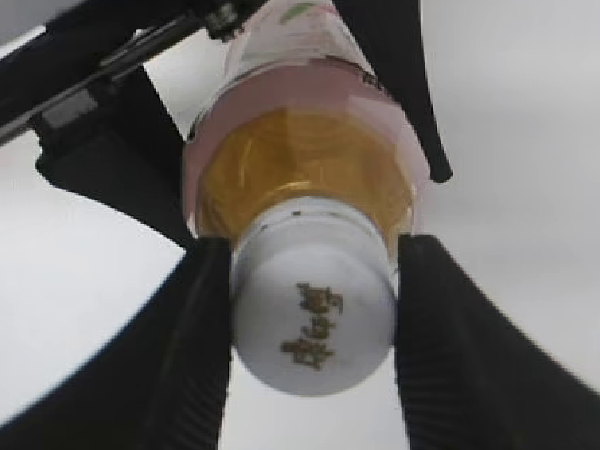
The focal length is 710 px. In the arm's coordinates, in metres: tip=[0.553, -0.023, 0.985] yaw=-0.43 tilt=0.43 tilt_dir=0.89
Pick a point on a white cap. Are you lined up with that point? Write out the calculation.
White cap: pixel (313, 316)
Where the gripper would land: (316, 290)
Error right in the image ≈ -0.002 m
Error up in the image ≈ -0.002 m
Image right, in the arm's axes = (cos(yaw), sin(yaw)) = (cos(-0.43), sin(-0.43)) = (0.909, -0.417)
Image up, in the arm's axes = (-sin(yaw), cos(yaw)) = (0.417, 0.909)
Move = error right × image right + error up × image up = -0.002 × (0.909, -0.417) + (-0.002) × (0.417, 0.909) = (-0.003, -0.001) m
Goal = tip + move = (0.553, -0.023) + (-0.003, -0.001) = (0.550, -0.024) m
Length of the move = √((-0.003)² + (-0.001)²) = 0.003 m
Lined up (within 0.02 m)? 0.003 < 0.02, so yes
